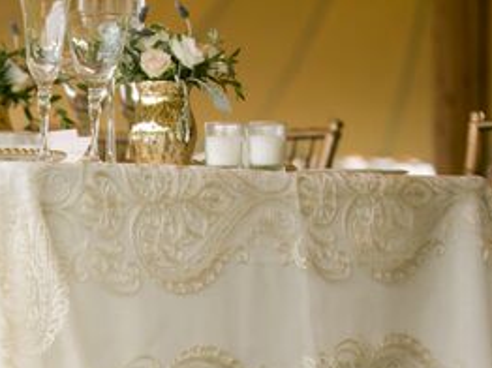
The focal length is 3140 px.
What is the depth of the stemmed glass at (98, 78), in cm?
435.1
